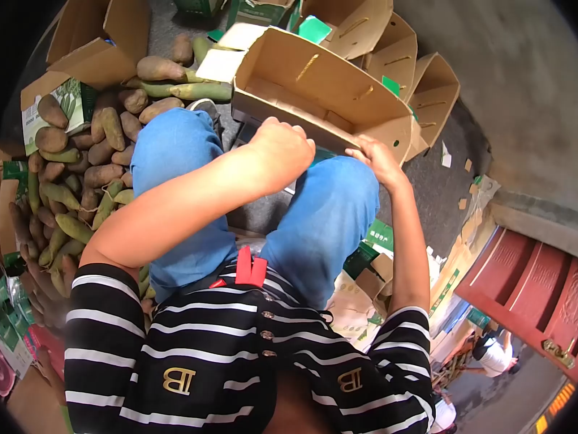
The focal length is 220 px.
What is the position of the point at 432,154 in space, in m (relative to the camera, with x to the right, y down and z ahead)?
(0.684, -0.293, 0.863)

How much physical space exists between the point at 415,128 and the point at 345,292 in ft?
2.392

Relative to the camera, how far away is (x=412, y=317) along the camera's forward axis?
0.275 meters

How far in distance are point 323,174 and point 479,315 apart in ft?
8.110

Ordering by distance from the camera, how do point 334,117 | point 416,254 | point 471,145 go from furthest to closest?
point 471,145 → point 334,117 → point 416,254

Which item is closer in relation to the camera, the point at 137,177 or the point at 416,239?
the point at 137,177

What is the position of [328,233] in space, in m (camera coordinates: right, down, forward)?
(0.062, 0.026, 0.343)

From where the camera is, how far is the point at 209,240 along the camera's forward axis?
1.086 ft

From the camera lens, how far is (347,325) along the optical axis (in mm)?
969

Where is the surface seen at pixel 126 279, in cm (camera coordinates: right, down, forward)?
(-17.9, 7.1, 19.1)

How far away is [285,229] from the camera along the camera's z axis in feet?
1.368

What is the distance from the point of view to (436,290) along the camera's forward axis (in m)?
1.134

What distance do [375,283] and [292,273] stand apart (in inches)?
14.62

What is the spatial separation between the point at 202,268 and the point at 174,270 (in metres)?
0.049

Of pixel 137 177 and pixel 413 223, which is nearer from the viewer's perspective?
pixel 137 177

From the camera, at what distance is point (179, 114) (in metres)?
0.213

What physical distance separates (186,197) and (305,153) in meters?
0.138

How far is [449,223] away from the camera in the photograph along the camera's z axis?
3.369ft

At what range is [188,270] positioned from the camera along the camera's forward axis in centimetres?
32.1

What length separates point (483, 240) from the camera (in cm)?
128.2

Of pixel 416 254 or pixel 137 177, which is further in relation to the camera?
pixel 416 254

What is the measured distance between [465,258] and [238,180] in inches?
66.74

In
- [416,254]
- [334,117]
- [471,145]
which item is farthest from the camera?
[471,145]
